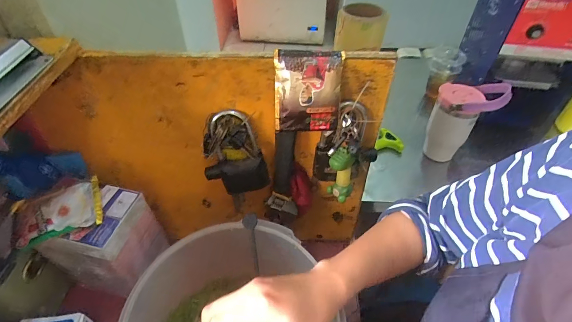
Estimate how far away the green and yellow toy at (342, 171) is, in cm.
47.4
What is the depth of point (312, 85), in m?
0.413
